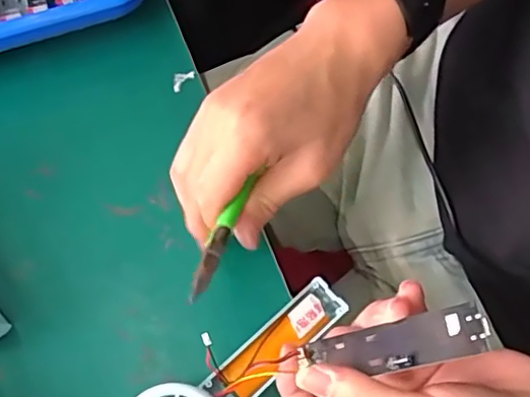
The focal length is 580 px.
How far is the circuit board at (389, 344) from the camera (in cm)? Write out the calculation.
Edges: (308, 364), (489, 319)
Actual span ≈ 8.7 cm
Span in the image = √((489 - 308)² + (364 - 319)²) = 187 px
Distance = focal length × actual span / span in the image = 580 × 8.7 / 187 = 27.0 cm
